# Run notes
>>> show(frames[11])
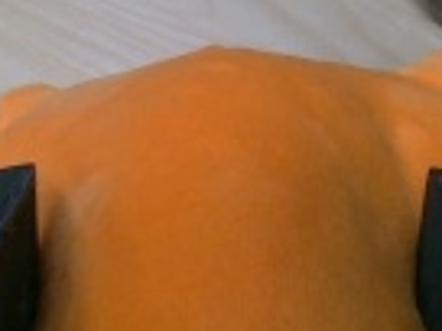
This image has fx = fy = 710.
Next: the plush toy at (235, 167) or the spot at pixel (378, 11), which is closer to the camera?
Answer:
plush toy at (235, 167)
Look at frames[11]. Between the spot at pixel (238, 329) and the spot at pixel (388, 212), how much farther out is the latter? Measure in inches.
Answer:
1.0
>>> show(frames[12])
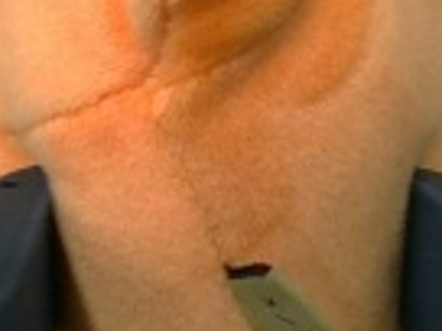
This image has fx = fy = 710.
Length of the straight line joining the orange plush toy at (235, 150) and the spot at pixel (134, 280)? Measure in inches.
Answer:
0.8
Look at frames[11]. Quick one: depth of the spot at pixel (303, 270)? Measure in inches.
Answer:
3.4
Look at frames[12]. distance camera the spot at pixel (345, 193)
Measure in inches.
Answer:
3.4
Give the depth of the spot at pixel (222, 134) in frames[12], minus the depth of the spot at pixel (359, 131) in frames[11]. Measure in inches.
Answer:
-1.4
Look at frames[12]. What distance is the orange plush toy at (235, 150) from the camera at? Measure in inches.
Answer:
3.2
